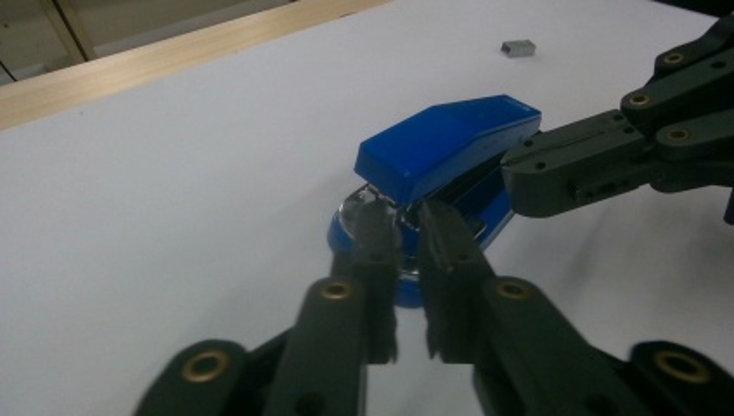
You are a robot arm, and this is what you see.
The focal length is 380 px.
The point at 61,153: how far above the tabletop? 0.0 centimetres.
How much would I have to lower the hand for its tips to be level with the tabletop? 4.9 centimetres.
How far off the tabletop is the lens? 13.9 centimetres.
